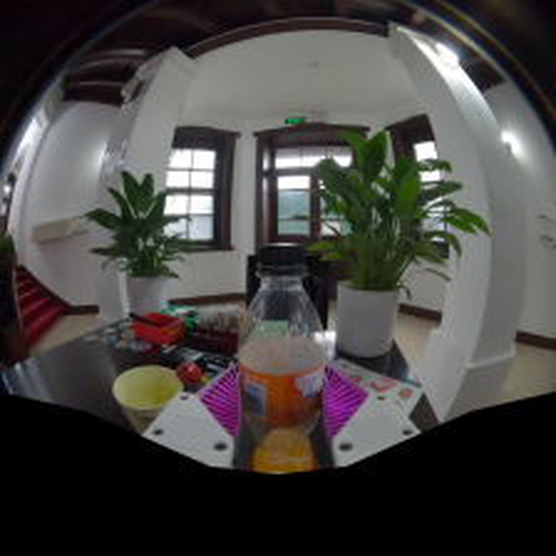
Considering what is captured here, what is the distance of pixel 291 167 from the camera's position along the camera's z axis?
3263 millimetres

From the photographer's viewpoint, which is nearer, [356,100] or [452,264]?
[452,264]

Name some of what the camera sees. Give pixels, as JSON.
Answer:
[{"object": "worktop", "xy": [63, 373]}, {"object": "bottle", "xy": [281, 373]}]

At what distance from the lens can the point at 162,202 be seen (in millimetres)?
607

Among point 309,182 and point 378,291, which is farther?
point 309,182

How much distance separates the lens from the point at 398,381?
0.342m

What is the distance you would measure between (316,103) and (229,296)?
10.910ft

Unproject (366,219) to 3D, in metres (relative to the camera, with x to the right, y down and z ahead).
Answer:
(0.211, -0.139, 0.486)

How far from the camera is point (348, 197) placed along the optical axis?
0.492 meters

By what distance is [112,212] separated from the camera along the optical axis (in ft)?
3.503

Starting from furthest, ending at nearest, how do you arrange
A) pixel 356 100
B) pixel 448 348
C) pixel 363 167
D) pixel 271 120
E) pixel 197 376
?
pixel 271 120 > pixel 356 100 > pixel 448 348 > pixel 363 167 > pixel 197 376

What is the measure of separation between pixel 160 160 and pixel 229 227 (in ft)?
6.119

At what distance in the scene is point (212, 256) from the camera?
308.7cm

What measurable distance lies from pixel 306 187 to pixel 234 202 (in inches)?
46.37

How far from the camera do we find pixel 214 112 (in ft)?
8.366

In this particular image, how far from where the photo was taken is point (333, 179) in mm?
495

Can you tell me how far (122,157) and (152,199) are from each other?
0.958m

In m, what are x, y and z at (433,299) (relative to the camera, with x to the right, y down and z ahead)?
(2.121, 0.308, 2.425)
